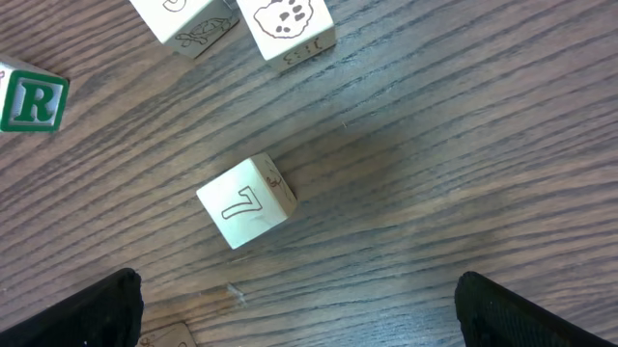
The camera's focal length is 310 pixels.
Describe the move, relative to the hand, that would put the fingertips at the pale cube near 187,23.
a) left 4.8 cm, down 7.4 cm, forward 6.6 cm b) right 4.8 cm, down 7.4 cm, forward 6.6 cm c) left 4.8 cm, up 7.4 cm, forward 6.6 cm d) right 4.8 cm, up 7.4 cm, forward 6.6 cm
-> c
How far is the green-sided cube near 33,90 beyond where the jaws currently end, along the gripper axis?
a) 7.8 cm b) 5.5 cm
-> a
Could you tell me the side and height adjustment to line the gripper up with the green-sided cube near 33,90?
a) right 13.0 cm, down 4.6 cm b) left 13.0 cm, down 4.6 cm c) right 13.0 cm, up 4.6 cm d) left 13.0 cm, up 4.6 cm
-> d
